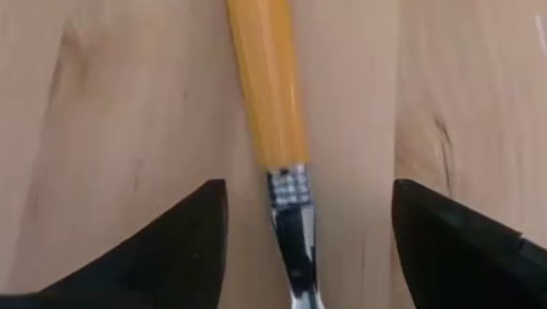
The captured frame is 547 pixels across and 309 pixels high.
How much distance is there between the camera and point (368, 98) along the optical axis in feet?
0.384

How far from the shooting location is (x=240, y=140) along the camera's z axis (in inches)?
4.42

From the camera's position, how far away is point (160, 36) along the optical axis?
0.380ft

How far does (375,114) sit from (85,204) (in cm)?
7.3

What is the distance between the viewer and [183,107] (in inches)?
4.44

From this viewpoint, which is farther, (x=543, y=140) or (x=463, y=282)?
(x=543, y=140)

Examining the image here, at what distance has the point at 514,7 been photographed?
4.91 inches

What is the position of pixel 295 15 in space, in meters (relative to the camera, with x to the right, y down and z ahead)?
(0.006, -0.037, 0.120)

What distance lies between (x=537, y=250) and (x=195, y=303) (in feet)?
0.176

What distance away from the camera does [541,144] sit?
117 millimetres

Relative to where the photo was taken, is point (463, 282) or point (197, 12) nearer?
point (463, 282)

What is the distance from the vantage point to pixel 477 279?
7.3 cm

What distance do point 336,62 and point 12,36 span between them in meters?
0.083

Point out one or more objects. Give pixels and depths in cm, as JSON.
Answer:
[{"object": "spoon", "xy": [274, 101], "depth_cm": 10.9}]

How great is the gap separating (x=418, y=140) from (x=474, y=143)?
0.047 ft

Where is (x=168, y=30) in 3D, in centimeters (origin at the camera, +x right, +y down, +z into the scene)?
(-2.7, -3.2, 11.6)

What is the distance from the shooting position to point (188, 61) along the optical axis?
0.377 ft
